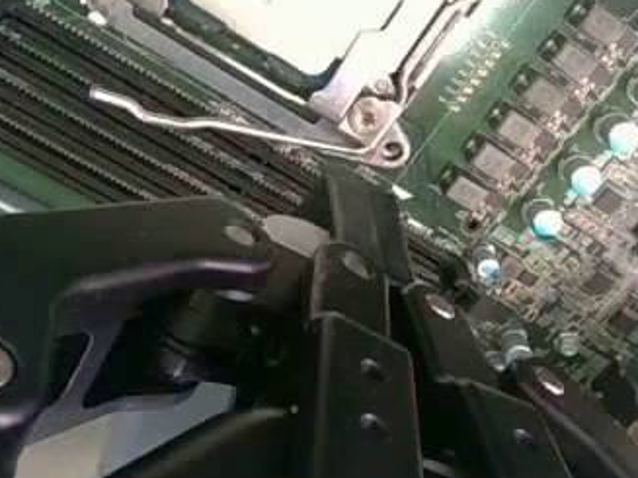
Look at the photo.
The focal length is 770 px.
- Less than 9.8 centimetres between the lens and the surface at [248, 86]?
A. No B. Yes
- A
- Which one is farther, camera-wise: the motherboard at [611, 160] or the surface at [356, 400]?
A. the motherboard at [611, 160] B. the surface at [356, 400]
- A
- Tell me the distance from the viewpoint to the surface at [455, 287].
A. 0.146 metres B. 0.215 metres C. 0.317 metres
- B
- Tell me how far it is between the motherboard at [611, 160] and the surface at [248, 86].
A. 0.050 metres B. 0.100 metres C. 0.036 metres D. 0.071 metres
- B
